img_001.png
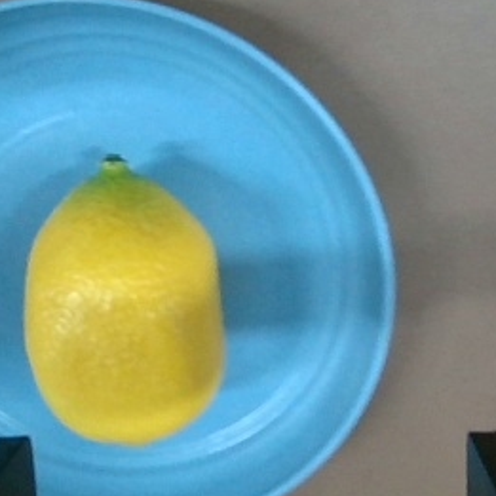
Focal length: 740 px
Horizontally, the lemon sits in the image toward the left.
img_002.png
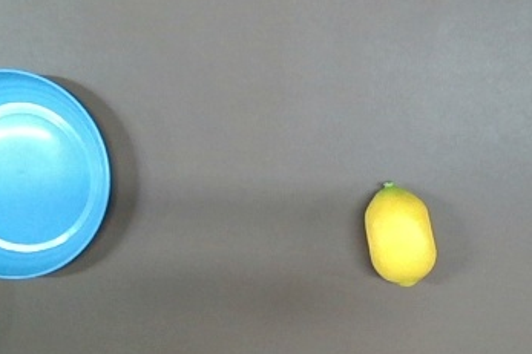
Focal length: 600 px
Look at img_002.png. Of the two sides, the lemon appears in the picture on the right.
